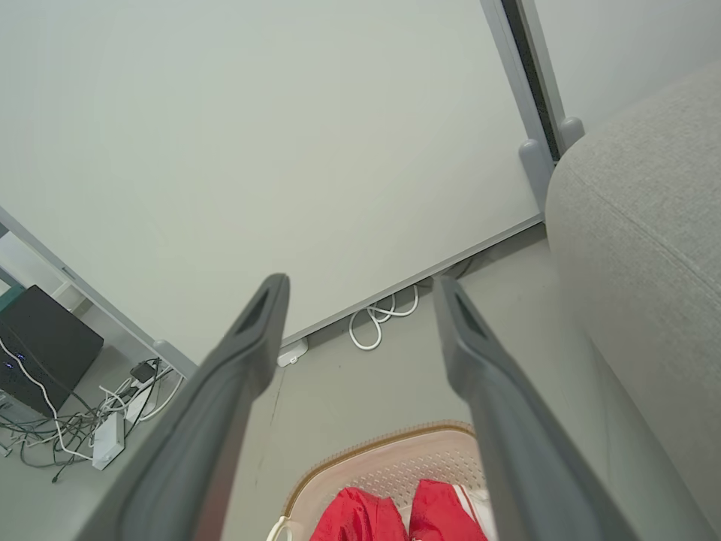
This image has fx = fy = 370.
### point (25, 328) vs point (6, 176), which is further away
Point (25, 328)

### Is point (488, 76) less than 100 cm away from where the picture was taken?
Yes

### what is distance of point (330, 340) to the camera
About 96.8 cm

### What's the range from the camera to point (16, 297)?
About 165.7 cm

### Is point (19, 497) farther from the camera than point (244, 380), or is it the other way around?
Point (19, 497)

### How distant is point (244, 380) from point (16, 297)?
About 222.8 cm

